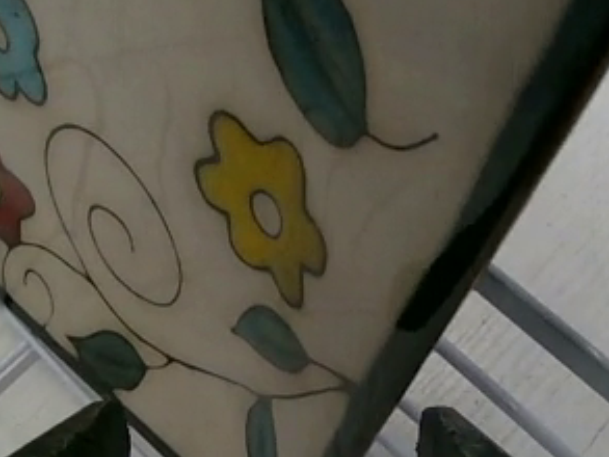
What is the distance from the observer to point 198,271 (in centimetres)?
15.4

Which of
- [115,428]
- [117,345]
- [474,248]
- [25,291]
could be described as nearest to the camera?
[474,248]

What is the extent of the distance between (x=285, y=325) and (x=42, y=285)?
101 millimetres

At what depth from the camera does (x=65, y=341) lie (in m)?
0.23

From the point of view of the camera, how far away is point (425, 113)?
0.319 ft

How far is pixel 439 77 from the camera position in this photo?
9.4 cm

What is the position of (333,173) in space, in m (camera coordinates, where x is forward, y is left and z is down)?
(0.113, -0.004, -0.007)

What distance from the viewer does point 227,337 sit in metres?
0.16

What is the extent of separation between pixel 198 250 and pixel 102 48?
0.124 ft

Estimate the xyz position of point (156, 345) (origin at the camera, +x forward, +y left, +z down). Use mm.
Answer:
(185, 34, 27)

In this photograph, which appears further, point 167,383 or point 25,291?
point 25,291

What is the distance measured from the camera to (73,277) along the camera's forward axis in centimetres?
19.8

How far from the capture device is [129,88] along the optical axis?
0.455ft

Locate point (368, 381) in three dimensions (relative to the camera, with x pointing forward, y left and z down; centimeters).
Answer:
(13.2, -1.1, 2.5)

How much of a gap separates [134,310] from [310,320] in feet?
0.21

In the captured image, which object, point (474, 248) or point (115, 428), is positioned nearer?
point (474, 248)

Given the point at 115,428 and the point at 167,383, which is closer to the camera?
the point at 115,428

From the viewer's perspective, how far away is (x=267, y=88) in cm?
11.4

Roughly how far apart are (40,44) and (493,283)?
16.0 cm

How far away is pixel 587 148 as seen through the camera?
27.9 centimetres

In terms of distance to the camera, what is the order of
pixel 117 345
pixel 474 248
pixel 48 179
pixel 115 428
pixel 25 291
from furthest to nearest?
pixel 25 291
pixel 117 345
pixel 48 179
pixel 115 428
pixel 474 248

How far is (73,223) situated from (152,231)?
1.26 inches
